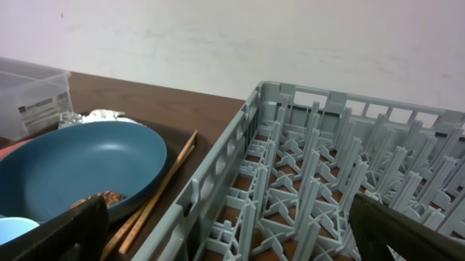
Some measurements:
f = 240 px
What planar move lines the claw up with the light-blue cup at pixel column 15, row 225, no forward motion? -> left by 16.5 centimetres, then down by 7.1 centimetres
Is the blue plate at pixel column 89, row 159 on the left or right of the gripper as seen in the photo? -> left
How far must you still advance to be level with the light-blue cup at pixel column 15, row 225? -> 6.0 centimetres
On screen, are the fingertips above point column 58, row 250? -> yes
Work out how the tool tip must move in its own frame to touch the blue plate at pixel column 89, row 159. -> left by 22.2 centimetres, then down by 12.4 centimetres, then forward by 24.1 centimetres
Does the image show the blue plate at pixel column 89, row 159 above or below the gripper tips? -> above
